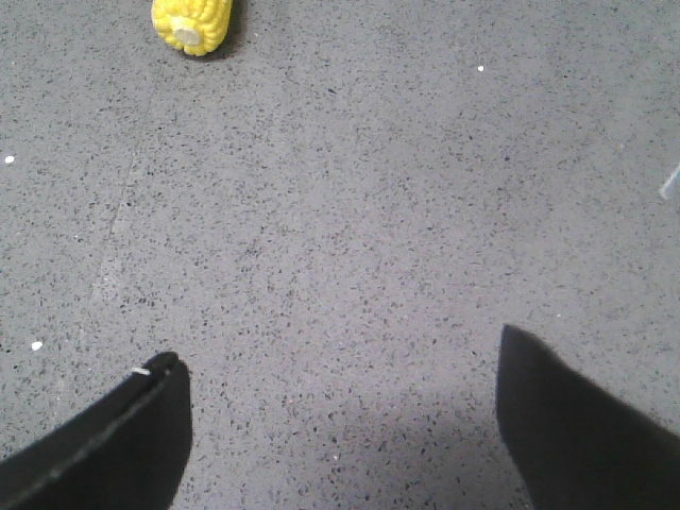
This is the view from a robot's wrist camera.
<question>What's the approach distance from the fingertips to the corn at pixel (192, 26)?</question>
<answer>Something like 28.1 cm.</answer>
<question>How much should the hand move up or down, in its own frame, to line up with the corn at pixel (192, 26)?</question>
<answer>You'd move 8.3 cm up.</answer>
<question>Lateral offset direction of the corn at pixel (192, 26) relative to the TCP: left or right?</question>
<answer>Left for the corn at pixel (192, 26).</answer>
